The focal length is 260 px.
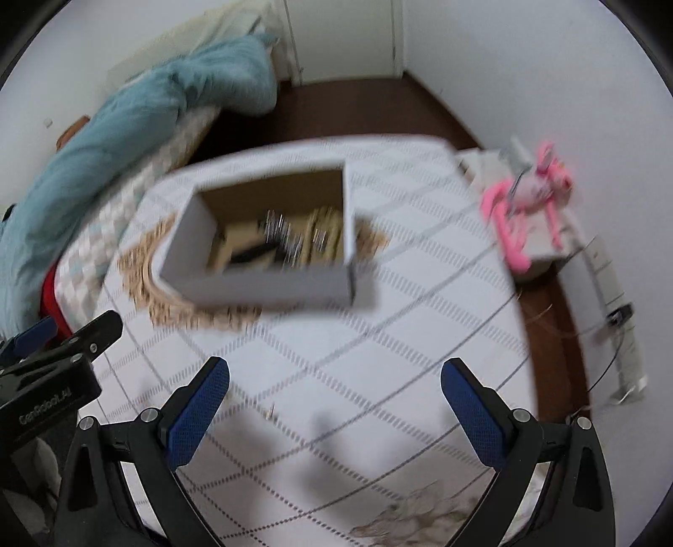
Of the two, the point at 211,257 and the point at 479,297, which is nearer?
the point at 479,297

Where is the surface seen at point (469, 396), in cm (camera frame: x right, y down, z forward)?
(4.9, 4.0, 8.0)

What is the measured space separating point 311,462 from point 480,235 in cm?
29.6

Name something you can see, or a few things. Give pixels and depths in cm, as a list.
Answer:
- pink toy [530,198]: 54.6 cm
- jewelry [290,240]: 28.6 cm

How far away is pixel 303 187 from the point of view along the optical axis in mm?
267

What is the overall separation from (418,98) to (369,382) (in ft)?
6.189

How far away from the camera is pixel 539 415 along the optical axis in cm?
49.9

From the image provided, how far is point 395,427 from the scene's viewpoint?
0.625 feet

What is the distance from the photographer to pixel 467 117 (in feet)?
3.187

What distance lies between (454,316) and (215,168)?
0.434 meters

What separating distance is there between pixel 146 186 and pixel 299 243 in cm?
43.7

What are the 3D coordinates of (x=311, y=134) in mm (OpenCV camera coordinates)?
(-123, -804, 1203)

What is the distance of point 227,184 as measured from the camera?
0.834ft

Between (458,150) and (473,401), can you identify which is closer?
(473,401)

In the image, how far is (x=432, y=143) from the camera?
1.199ft

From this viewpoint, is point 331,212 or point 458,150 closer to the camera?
point 331,212

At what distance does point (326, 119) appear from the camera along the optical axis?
4.191ft

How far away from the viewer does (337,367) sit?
22.1cm
